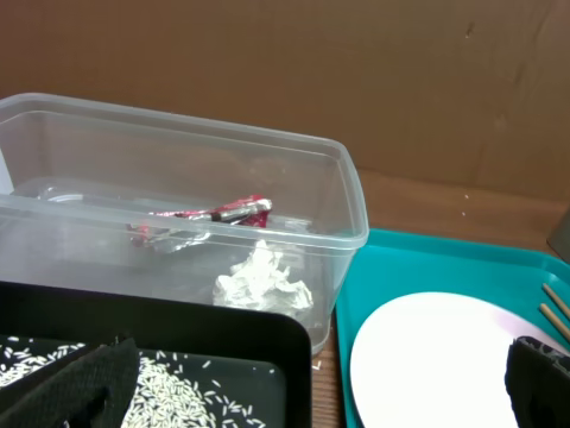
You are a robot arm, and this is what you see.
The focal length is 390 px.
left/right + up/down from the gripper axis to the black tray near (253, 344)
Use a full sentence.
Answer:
Move the gripper 0.050 meters to the left and 0.131 meters down.
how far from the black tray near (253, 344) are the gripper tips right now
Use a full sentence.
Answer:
The distance separating the black tray near (253, 344) from the fingertips is 0.195 meters.
